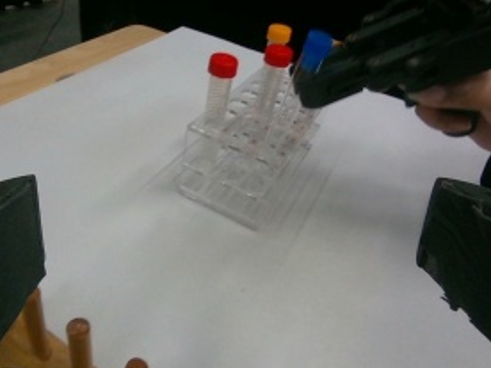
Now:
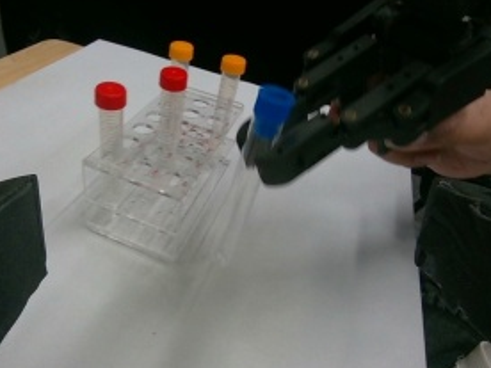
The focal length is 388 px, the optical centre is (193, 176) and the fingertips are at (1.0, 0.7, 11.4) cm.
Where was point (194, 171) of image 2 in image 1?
[289, 144]
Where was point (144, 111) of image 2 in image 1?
[241, 87]
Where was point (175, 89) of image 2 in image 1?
[278, 65]
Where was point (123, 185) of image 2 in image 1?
[219, 151]
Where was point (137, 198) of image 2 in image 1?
[232, 164]
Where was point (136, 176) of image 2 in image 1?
[235, 142]
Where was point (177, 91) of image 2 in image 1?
[279, 67]
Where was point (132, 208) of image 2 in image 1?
[225, 174]
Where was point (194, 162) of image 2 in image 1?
[288, 136]
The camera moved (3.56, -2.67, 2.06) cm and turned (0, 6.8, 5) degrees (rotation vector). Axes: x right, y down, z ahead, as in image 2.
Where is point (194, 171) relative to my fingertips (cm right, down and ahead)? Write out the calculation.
In image 1: (289, 144)
Lens distortion: small
Without the rotation = (289, 144) rotated by (0, -6.8, -5) degrees = (238, 139)
Shift in x = 238 - 194 = 44 px
Pixels from centre = 238 - 193 = 45 px
Depth = (focal length * move right - pixels from centre * move ahead) / shift = (388 * 3.56 - 45 * 2.06) / 44 = (1381.28 - 92.7) / 44 = 1288.58 / 44 = 29.3 cm
Right of the camera = (x - centre x) * depth / focal length = (194 - 193) * 29.3 / 388 = 0.1 cm
Down from the camera = (y - centre y) * depth / focal length = (171 - 176) * 29.3 / 388 = -0.4 cm
Offset = (right, down, depth) - fingertips = (0.1, -0.4, 29.3) - (1.0, 0.7, 11.4) = (-0.9, -1.1, 17.9) cm
Between the fingers? no
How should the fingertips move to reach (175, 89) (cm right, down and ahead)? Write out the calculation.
In image 1: (278, 65)
Lens distortion: small
Without the rotation = (278, 65) rotated by (0, -6.8, -5) degrees = (221, 62)
Shift in x = 221 - 175 = 46 px
Pixels from centre = 221 - 193 = 28 px
Depth = (focal length * move right - pixels from centre * move ahead) / shift = (388 * 3.56 - 28 * 2.06) / 46 = (1381.28 - 57.68) / 46 = 1323.6 / 46 = 28.8 cm
Right of the camera = (x - centre x) * depth / focal length = (175 - 193) * 28.8 / 388 = -1.3 cm
Down from the camera = (y - centre y) * depth / focal length = (89 - 176) * 28.8 / 388 = -6.5 cm
Offset = (right, down, depth) - fingertips = (-1.3, -6.5, 28.8) - (1.0, 0.7, 11.4) = (-2.3, -7.2, 17.4) cm
Between the fingers? no
